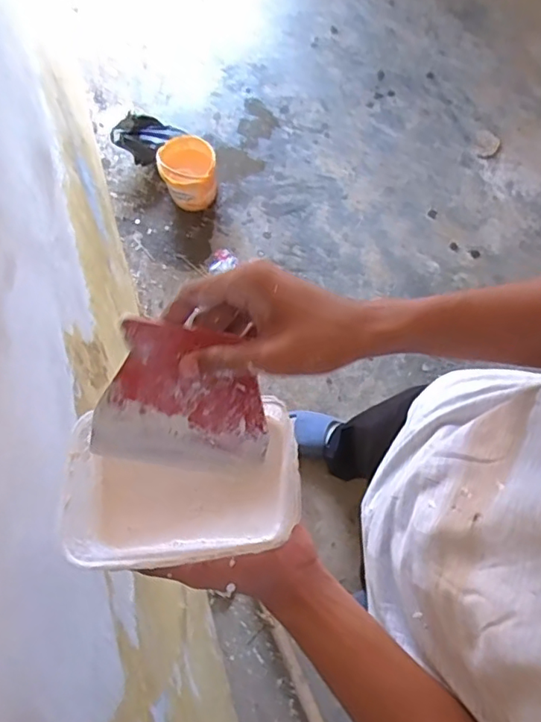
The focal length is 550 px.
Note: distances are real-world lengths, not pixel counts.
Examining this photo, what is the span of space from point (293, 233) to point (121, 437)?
4.465ft

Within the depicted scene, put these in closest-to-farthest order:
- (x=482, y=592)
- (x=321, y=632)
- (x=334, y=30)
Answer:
1. (x=482, y=592)
2. (x=321, y=632)
3. (x=334, y=30)

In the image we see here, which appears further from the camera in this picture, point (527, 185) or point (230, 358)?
point (527, 185)

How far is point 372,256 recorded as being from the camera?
5.438 ft

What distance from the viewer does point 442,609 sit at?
0.394 meters

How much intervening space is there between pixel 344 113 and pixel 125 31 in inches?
33.68

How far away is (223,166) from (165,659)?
1.351 m

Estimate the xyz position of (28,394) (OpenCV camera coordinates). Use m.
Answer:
(-0.264, 0.037, 0.595)

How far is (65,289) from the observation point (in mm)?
879

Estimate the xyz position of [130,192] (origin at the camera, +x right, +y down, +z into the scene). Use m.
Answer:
(-0.430, -0.514, 1.668)

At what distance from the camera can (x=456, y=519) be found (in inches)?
15.38

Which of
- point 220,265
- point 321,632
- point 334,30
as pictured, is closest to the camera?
point 321,632

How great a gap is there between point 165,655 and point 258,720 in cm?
64.6

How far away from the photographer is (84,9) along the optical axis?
6.211ft

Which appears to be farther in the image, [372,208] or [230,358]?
[372,208]

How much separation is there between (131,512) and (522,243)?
5.190ft

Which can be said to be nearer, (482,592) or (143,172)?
(482,592)

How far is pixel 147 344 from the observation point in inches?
14.48

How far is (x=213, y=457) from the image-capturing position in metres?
0.399

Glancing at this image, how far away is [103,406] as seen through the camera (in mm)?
381

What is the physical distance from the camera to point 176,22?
1942 mm

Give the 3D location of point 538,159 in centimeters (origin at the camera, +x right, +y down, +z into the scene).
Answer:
(85.8, -64.6, 174.6)

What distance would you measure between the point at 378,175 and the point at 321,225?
0.830ft
